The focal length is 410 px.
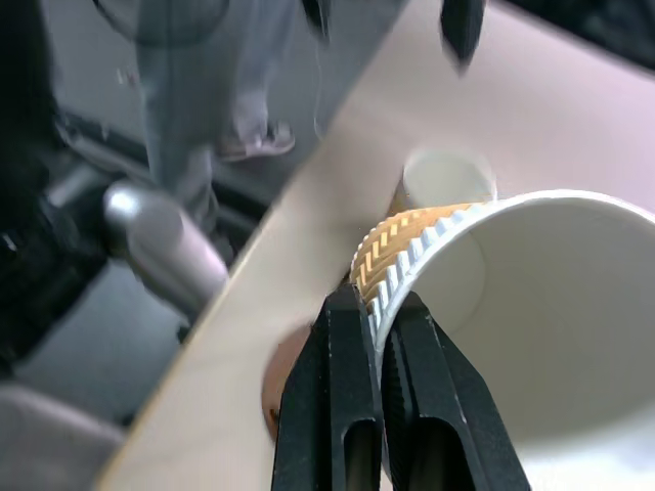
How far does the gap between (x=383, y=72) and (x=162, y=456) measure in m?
0.443

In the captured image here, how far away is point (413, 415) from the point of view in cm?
6.1

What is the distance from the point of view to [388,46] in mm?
505

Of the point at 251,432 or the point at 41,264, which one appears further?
the point at 41,264

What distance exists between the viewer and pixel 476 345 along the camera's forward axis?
0.132 meters

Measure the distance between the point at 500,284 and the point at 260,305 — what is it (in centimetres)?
20.8

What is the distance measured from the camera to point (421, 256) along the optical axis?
72mm

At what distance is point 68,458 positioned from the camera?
0.395 metres

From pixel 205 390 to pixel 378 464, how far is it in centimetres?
23.2

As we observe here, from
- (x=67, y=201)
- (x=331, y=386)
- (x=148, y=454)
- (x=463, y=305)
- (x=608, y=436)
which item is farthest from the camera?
(x=67, y=201)

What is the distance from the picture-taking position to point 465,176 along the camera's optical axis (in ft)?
0.987

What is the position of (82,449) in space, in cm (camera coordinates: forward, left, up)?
(39.9, 24.2, -20.3)

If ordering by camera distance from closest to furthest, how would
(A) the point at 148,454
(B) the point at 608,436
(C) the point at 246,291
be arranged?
(B) the point at 608,436 < (A) the point at 148,454 < (C) the point at 246,291

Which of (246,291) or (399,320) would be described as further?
(246,291)

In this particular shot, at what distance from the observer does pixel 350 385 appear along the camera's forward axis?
0.061m

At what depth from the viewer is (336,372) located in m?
0.063

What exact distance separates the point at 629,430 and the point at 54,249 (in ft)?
1.407

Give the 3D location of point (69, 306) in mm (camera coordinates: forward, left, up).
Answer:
(412, 264, -61)

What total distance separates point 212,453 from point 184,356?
0.212 feet

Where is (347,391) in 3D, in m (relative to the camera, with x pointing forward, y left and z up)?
(0.061, -0.003, -0.022)

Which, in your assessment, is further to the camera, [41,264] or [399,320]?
[41,264]

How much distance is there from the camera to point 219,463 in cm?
25.0

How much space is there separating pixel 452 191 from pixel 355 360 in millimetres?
252
